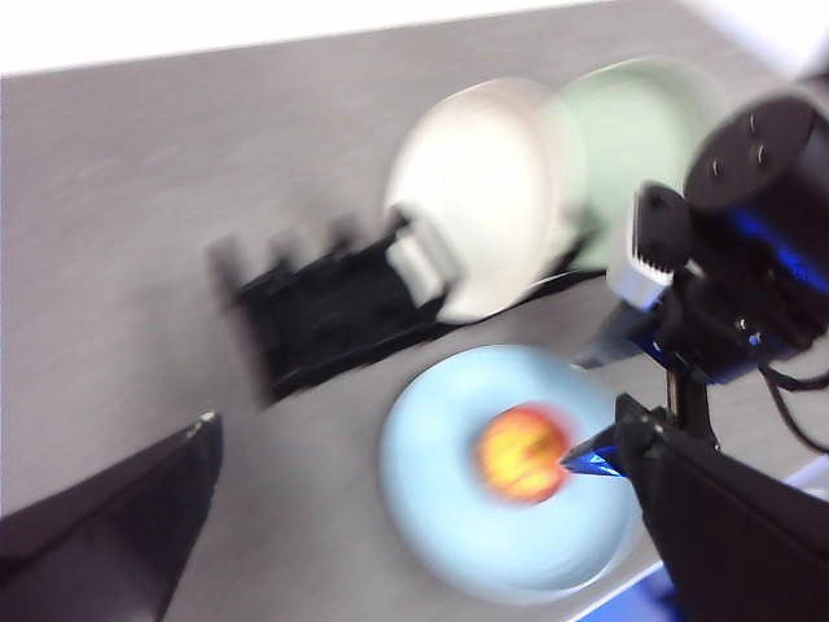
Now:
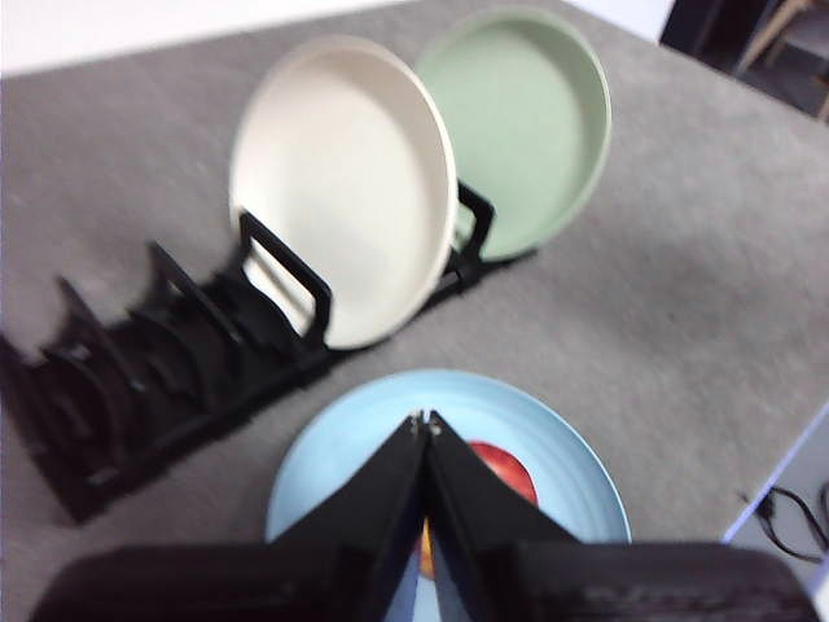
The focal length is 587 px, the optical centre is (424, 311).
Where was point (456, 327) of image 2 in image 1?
[545, 320]
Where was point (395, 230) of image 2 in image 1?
[513, 241]
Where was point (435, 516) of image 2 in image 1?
on the gripper
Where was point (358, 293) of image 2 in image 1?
[475, 282]
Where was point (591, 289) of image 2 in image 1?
hidden
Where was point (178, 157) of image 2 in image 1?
[353, 140]
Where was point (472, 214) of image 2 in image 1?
[576, 233]
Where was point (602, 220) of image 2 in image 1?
hidden
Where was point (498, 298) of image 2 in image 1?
[584, 303]
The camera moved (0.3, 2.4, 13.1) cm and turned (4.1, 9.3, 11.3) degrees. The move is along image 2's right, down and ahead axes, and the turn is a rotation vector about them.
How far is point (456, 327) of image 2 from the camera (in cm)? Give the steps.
Match in image 1: (545, 320)
Lens distortion: small
Corrected for the turn = (545, 320) rotated by (-4.1, -9.3, -11.3) degrees = (452, 347)
Parallax in y = 347 - 327 = 20 px
Pixels from centre = 347 - 311 = 36 px
Depth = (focal length × move down - pixels from centre × move ahead) / parallax = (587 × 2.4 - 36 × 13.1) / 20 = (1408.8 - 471.6) / 20 = 937.2 / 20 = 46.9 cm
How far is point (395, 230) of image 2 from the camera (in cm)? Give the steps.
Match in image 1: (513, 241)
Lens distortion: small
Corrected for the turn = (513, 241) rotated by (-4.1, -9.3, -11.3) degrees = (406, 277)
Parallax in y = 277 - 230 = 47 px
Pixels from centre = 277 - 311 = -34 px
Depth = (focal length × move down - pixels from centre × move ahead) / parallax = (587 × 2.4 - (-34) × 13.1) / 47 = (1408.8 - (-445.4)) / 47 = 1854.2 / 47 = 39.5 cm
